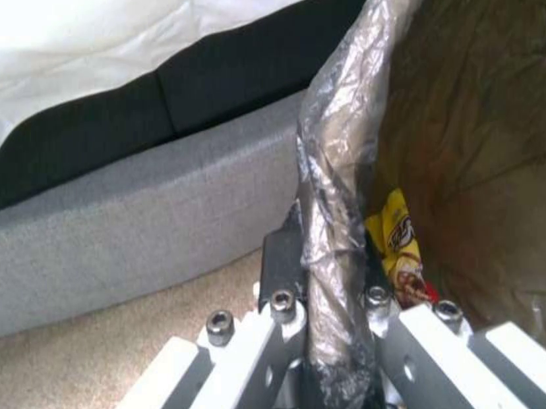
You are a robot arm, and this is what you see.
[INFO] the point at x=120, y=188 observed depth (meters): 0.399
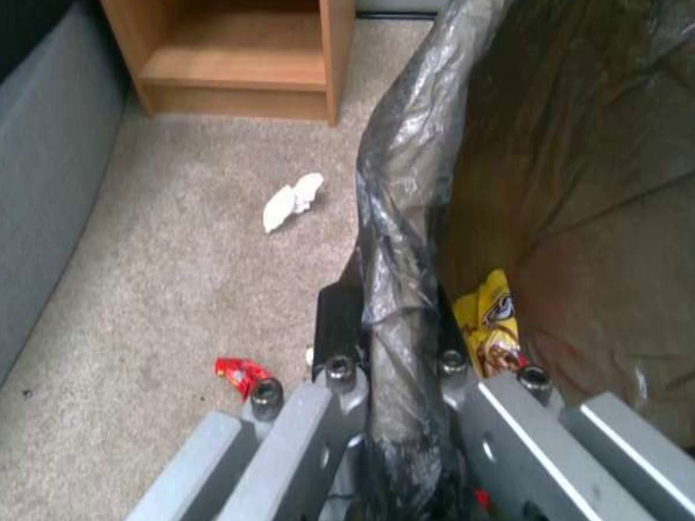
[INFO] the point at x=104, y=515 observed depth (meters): 0.434
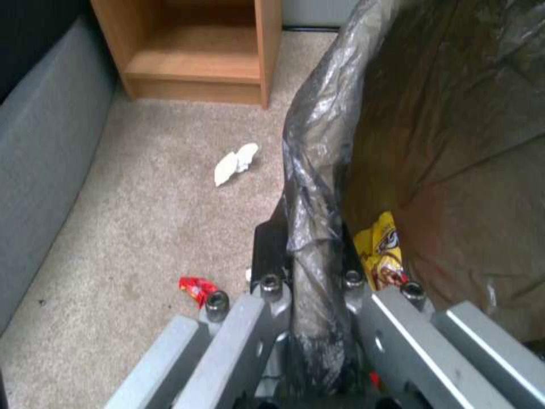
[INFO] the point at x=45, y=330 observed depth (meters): 0.489
